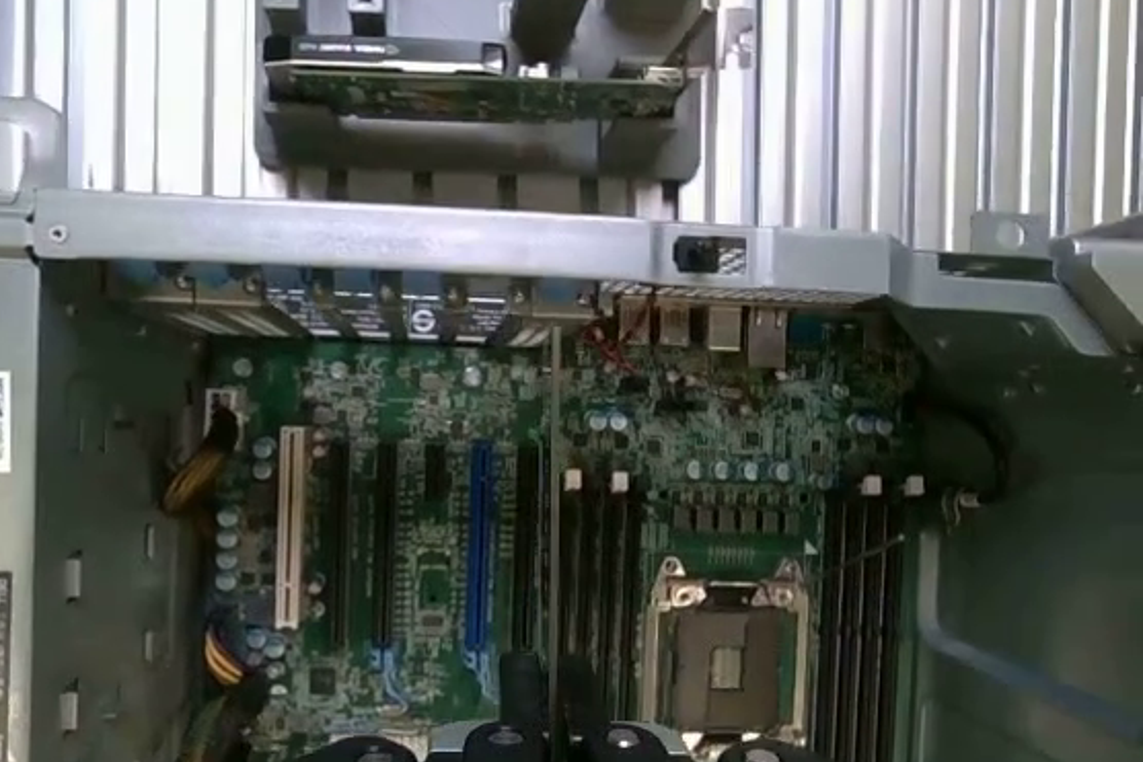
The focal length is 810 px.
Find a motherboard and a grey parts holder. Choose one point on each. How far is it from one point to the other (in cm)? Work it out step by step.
Motherboard: at (387, 557), depth: about 34.9 cm
Grey parts holder: at (578, 5), depth: about 34.2 cm
Offset in the image plane: about 25.0 cm
Depth offset = 34.9 - 34.2 = 0.7 cm
Straight-line distance = sqrt(offset in the image plane^2 + depth offset^2) = sqrt(25.0^2 + 0.7^2) = 25.0 cm
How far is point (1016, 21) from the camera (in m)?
0.402
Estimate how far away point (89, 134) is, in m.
0.366
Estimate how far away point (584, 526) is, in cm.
36.2
